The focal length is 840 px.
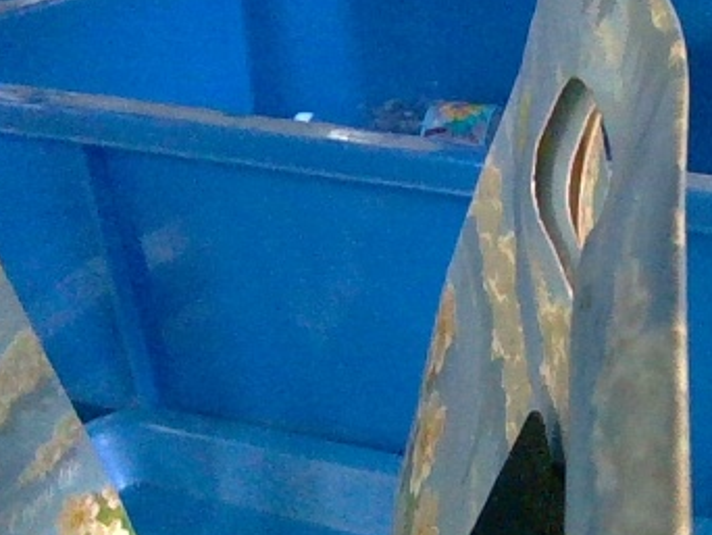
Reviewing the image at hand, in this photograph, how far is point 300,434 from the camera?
389 millimetres

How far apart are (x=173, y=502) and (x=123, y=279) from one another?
0.107 metres

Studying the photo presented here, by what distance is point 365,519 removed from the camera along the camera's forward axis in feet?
1.211

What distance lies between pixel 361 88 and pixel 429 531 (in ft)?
1.878

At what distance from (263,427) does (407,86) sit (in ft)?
1.177

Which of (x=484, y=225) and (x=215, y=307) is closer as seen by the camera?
(x=484, y=225)

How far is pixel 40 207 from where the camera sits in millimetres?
373

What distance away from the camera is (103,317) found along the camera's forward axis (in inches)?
15.56

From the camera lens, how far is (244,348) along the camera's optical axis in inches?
14.70

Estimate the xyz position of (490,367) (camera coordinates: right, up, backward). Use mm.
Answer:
(21, -16, -129)

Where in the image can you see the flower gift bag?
(586, 332)

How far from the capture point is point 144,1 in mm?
579

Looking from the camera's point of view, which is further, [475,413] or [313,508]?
[313,508]

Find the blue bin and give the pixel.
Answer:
[223, 207]

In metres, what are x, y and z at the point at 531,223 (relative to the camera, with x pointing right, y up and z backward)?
(0.026, 0.006, -0.120)

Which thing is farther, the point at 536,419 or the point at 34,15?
the point at 34,15

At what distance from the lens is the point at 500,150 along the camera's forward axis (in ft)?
0.475

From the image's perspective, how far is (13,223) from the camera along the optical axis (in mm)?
386

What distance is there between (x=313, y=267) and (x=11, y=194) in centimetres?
13.8
